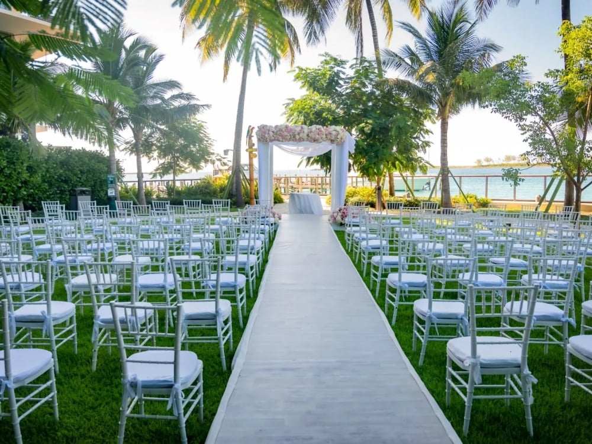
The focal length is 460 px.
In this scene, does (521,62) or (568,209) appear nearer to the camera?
(521,62)

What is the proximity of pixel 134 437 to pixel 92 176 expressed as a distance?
1533cm

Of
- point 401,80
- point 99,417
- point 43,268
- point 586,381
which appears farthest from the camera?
point 401,80

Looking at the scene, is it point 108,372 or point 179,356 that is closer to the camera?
point 179,356

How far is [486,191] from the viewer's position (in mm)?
16656

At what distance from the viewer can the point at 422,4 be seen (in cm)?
1709

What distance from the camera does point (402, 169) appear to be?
16641mm

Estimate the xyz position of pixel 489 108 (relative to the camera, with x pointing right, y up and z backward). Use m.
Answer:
(4.53, 2.66, -10.67)

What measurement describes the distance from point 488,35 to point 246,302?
46.0 ft

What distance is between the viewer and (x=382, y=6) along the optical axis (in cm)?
1767

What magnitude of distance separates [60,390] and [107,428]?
0.68 meters

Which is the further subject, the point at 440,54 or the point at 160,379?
the point at 440,54

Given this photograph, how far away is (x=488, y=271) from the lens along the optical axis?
17.3 feet

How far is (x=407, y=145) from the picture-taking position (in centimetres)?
1473

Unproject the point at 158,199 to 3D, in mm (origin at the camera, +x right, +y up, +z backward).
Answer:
(-5740, 951, -18984)

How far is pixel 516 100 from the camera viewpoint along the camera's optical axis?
9.80 m

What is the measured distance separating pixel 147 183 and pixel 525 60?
1537 centimetres

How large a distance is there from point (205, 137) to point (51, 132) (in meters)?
22.5

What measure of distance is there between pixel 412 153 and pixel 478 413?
44.3 ft

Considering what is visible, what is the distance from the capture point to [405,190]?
20.2 m

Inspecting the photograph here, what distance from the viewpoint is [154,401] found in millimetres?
3002

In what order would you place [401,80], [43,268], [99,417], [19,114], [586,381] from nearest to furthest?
[19,114]
[99,417]
[586,381]
[43,268]
[401,80]

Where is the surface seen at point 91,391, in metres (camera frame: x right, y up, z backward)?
(-1.39, -1.15, -3.09)
